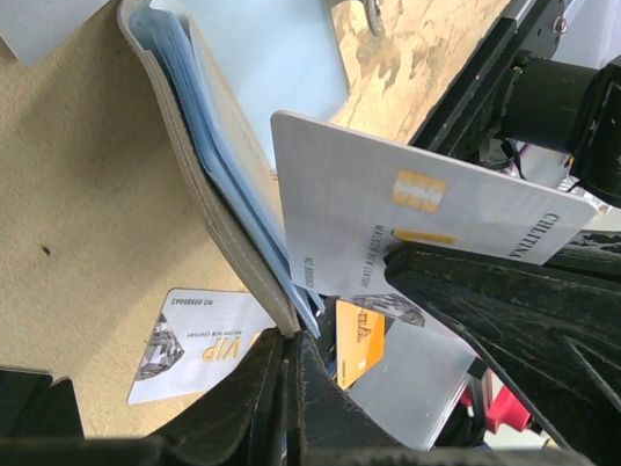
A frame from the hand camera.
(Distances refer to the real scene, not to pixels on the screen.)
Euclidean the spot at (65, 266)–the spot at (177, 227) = 4.5 centimetres
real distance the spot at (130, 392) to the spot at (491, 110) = 31.8 centimetres
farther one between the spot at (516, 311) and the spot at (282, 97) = the spot at (282, 97)
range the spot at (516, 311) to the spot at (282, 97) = 13.1 centimetres
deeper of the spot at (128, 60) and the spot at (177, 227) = the spot at (177, 227)
